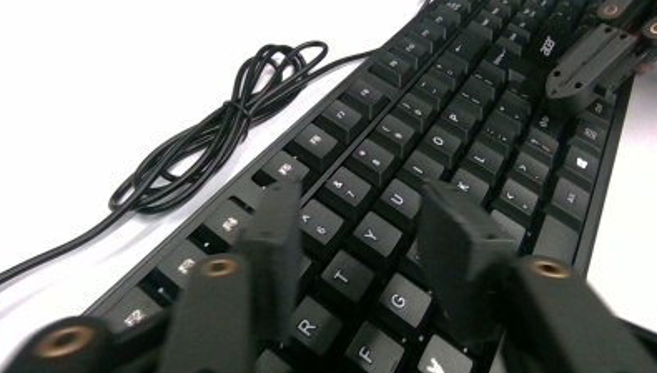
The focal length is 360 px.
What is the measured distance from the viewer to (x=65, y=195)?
0.458 feet

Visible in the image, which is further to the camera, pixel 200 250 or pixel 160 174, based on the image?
pixel 160 174

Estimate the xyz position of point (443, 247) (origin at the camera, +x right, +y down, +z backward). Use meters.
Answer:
(0.026, 0.014, -0.083)

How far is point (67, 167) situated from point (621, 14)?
10.09 inches

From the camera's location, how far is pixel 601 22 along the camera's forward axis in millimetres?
172

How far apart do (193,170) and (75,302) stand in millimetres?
59

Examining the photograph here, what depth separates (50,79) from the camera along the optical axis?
0.172 m

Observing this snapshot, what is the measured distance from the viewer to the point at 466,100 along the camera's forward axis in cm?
17.3

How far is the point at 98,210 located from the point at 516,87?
0.202 metres

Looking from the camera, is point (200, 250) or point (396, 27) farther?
point (396, 27)

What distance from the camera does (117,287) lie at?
0.106 m

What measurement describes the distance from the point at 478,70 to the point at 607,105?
0.073 metres

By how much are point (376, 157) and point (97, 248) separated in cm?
11.0

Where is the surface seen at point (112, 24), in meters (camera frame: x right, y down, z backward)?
(-0.122, -0.092, -0.201)

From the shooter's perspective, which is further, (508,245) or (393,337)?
(393,337)

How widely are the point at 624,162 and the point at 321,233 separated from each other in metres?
0.179

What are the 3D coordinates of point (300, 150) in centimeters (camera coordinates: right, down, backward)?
(-1.1, -1.4, -14.1)

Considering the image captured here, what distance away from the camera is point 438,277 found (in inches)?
3.38

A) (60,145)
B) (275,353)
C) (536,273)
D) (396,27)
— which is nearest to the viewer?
(536,273)

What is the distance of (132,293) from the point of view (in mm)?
103

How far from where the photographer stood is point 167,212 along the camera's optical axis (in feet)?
0.464

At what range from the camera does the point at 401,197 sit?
13.6 centimetres

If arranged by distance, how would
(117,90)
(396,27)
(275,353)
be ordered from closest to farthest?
(275,353), (117,90), (396,27)
